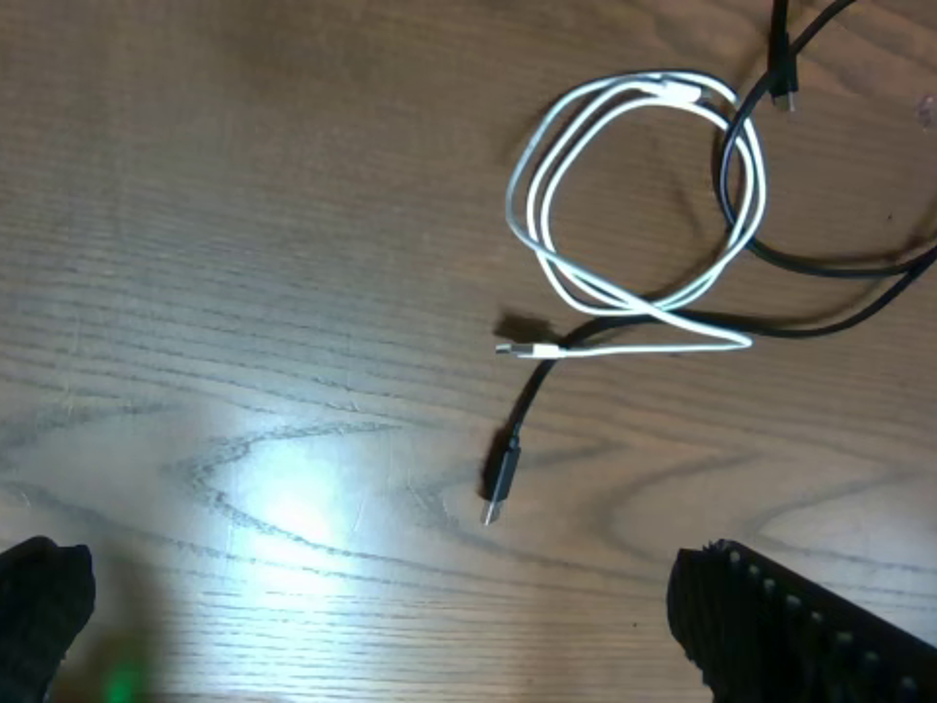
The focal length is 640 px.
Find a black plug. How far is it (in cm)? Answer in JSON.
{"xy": [504, 452], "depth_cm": 30.9}
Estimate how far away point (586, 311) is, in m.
0.29
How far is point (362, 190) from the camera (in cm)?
26.1
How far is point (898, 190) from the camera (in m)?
0.30
